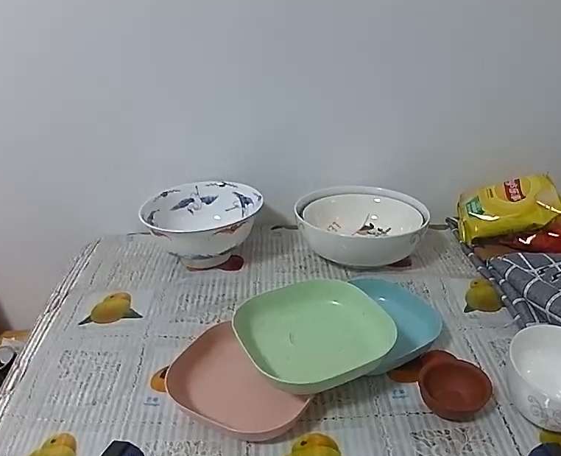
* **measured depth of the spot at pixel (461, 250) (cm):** 68.5
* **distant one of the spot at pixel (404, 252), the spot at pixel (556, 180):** spot at pixel (556, 180)
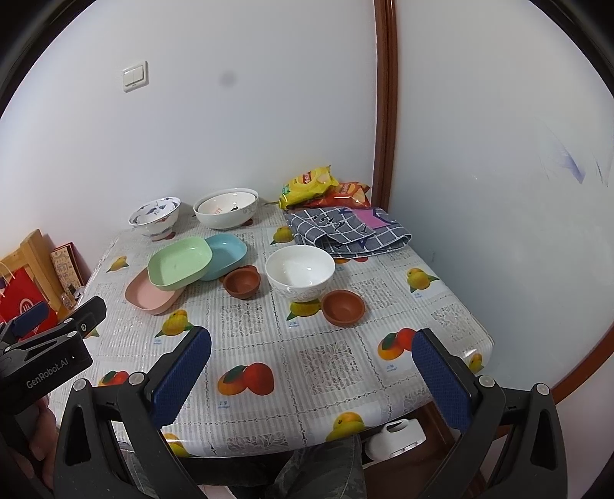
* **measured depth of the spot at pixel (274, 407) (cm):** 27.2
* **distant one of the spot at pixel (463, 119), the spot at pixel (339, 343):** spot at pixel (463, 119)
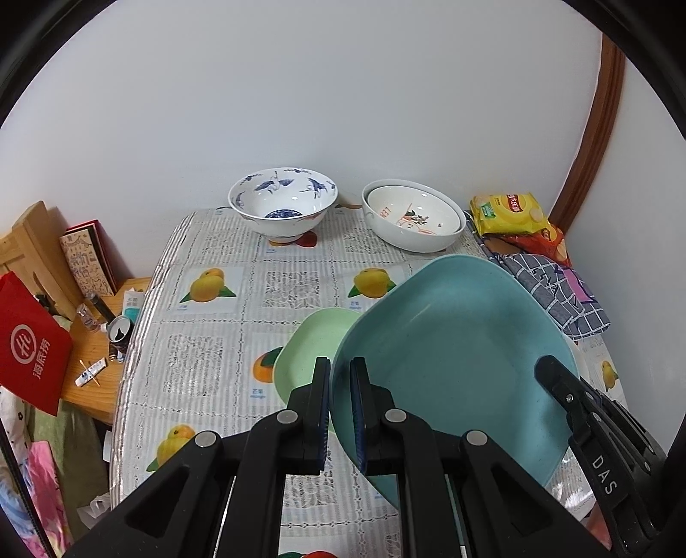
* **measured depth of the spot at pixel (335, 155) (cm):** 46.1
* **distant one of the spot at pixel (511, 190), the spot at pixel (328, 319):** spot at pixel (511, 190)
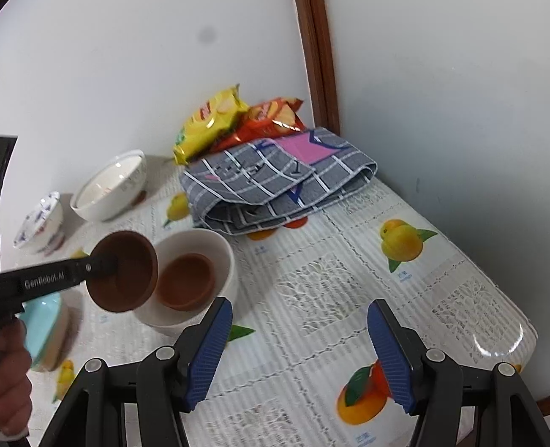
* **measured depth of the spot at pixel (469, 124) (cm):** 28.3
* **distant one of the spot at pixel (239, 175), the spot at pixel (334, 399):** spot at pixel (239, 175)
